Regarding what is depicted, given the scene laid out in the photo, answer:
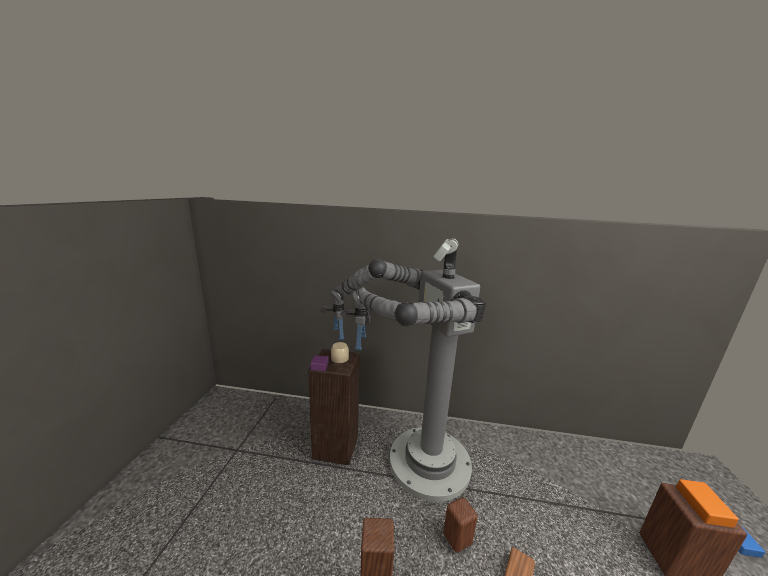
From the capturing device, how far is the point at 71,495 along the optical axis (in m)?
1.64

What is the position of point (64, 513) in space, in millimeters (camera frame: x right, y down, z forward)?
(-1676, 1183, 1609)

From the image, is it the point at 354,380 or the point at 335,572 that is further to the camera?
the point at 354,380

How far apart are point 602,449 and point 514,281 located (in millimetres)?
1420

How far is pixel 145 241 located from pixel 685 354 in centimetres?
360.0

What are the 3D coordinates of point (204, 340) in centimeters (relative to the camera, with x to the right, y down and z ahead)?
(-148.9, 43.5, 254.3)

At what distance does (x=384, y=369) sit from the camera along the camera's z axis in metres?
2.44

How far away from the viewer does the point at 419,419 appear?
2.44 m

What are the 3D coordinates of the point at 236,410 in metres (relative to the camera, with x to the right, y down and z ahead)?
(-1.178, 0.978, 2.449)

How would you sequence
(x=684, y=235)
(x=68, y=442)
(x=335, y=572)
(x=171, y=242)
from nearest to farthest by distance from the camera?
(x=335, y=572) → (x=68, y=442) → (x=684, y=235) → (x=171, y=242)

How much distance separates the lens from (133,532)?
5.196 ft

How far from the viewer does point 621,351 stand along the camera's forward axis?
211.1cm

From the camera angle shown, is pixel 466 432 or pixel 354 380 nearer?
pixel 354 380

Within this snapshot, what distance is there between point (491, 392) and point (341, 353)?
4.116 ft

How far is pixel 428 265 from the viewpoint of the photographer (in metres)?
2.13

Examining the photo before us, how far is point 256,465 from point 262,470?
62mm

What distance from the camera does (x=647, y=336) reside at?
2053 mm

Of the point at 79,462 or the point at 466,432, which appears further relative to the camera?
the point at 466,432

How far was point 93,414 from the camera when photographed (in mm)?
1711

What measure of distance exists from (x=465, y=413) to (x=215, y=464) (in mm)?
1808

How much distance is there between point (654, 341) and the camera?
6.748 feet

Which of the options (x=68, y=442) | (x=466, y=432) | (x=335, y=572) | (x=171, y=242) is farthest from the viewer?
(x=466, y=432)

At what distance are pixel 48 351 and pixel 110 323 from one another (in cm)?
30.5
